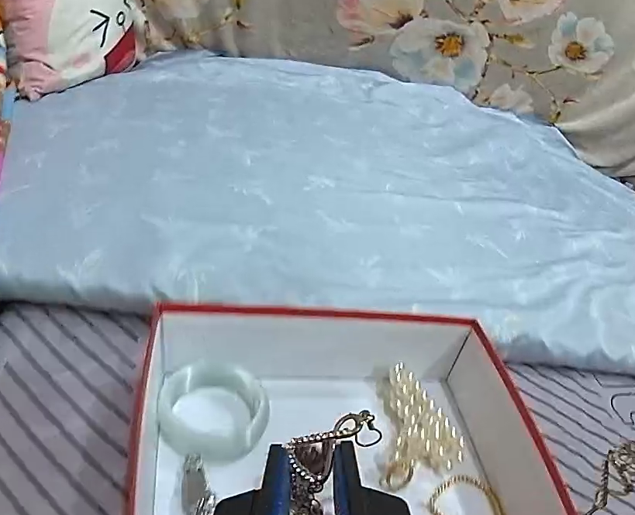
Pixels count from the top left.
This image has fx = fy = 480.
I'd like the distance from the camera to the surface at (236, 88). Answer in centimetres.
About 84.2 centimeters.

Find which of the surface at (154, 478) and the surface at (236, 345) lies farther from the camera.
The surface at (236, 345).

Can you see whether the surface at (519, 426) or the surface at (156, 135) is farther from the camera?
The surface at (156, 135).

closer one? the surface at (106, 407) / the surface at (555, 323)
The surface at (106, 407).

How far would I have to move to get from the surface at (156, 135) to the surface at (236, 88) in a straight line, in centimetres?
About 31.0 centimeters.

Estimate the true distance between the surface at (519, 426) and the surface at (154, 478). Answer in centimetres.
About 22.9 centimeters.

